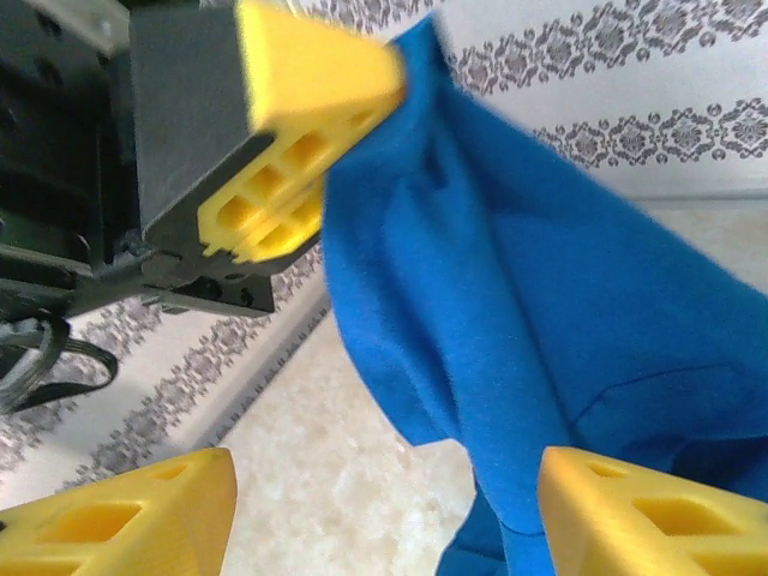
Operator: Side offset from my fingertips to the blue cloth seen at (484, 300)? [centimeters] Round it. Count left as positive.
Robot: -3
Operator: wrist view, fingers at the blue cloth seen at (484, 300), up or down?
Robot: up
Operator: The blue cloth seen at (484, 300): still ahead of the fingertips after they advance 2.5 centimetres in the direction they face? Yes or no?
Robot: yes
